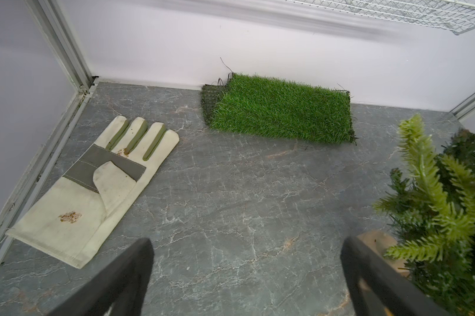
1. If the glove slid straight toward the gripper, which way would it move across this image, right or left?
right
2. To push the turf closer to the glove, which way in the camera image should the gripper shove it, right or left?
left
3. Plotting raw top-origin pixel (x, y) centers on a standard y-up chart, which point sits nearer the chart's top, the turf or the glove?
the glove
4. If you pan a magnifier upward starting at the photo's bottom edge, which of the turf or the glove does it pass over first?
the glove
